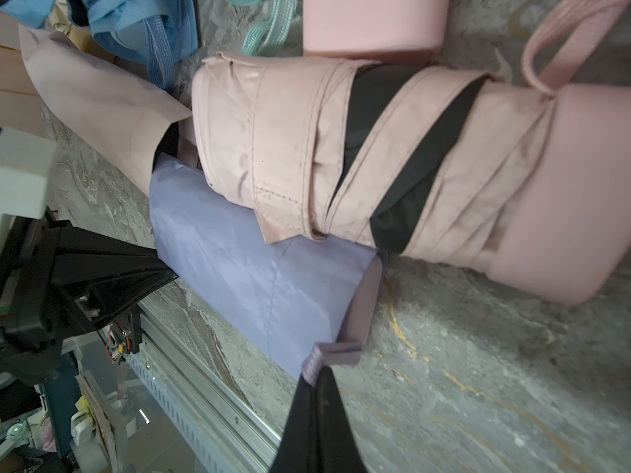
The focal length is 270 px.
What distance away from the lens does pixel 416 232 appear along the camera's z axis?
0.084 meters

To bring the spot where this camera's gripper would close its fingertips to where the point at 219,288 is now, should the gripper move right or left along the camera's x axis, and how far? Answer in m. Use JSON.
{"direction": "left", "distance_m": 0.053}

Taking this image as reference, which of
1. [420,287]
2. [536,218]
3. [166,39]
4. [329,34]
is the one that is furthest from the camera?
[166,39]

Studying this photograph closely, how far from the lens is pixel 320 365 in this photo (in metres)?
0.088

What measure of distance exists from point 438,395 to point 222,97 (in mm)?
158

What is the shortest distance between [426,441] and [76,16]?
310mm

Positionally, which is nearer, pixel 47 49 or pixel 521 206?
pixel 521 206

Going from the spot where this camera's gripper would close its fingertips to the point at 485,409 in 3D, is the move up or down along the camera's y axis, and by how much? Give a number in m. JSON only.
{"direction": "down", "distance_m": 0.020}

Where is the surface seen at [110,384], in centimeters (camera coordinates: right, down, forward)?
(-37.3, 25.1, 49.0)

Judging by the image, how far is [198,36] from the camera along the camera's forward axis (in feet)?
0.591

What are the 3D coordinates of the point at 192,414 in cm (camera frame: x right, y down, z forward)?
(-13.6, 18.4, 29.7)

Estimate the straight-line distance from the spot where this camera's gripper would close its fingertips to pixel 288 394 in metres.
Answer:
0.115

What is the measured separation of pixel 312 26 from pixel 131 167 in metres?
0.152

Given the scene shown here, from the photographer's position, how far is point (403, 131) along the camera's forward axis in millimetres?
74

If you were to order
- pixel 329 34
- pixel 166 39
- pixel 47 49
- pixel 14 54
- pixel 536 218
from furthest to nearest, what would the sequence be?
1. pixel 14 54
2. pixel 47 49
3. pixel 166 39
4. pixel 329 34
5. pixel 536 218

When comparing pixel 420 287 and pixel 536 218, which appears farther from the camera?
pixel 420 287

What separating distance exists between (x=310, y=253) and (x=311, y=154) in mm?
40

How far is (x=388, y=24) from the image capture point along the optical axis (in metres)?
0.084

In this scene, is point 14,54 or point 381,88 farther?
point 14,54

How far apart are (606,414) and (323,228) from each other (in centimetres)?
11.5

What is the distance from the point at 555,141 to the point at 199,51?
208mm

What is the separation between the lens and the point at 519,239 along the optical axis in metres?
0.071

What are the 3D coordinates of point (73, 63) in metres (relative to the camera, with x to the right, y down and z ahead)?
(-0.178, -0.119, 0.195)

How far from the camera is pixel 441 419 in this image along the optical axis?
0.126 meters

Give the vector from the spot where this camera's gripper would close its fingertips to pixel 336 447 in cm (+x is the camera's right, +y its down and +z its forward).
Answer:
(0.3, -0.3, -3.3)

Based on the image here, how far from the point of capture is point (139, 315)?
1.135ft

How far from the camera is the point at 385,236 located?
9.1 cm
